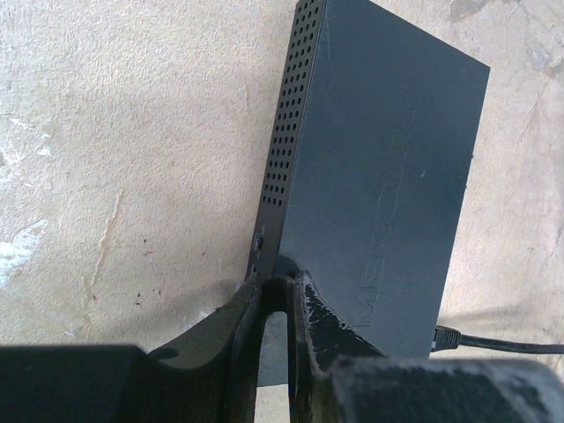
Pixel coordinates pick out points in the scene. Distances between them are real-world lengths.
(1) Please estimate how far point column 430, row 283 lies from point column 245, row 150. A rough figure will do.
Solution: 11 cm
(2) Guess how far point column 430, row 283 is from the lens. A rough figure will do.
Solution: 18 cm
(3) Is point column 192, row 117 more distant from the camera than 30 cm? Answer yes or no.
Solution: No
